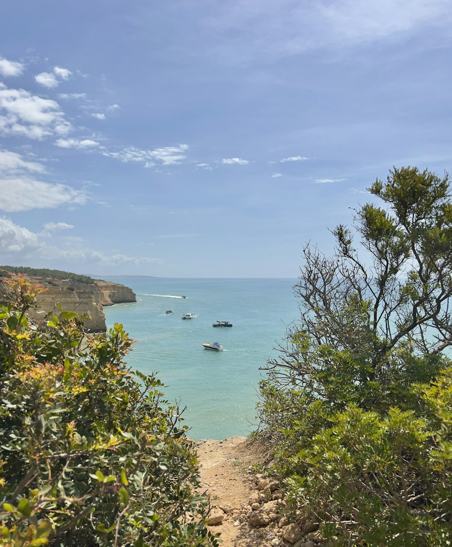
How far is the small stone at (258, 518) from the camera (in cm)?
482.8
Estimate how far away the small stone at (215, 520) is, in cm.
508.2
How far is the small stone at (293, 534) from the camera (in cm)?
422.7
